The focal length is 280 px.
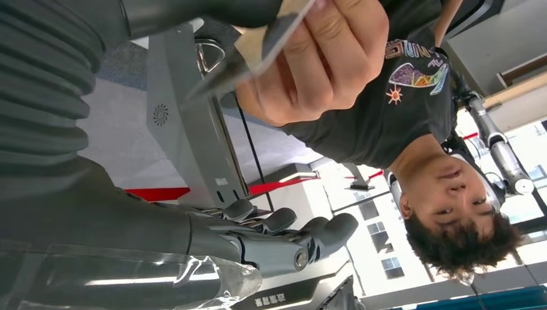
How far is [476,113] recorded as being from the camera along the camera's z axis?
105.6 cm

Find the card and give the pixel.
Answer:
(270, 31)
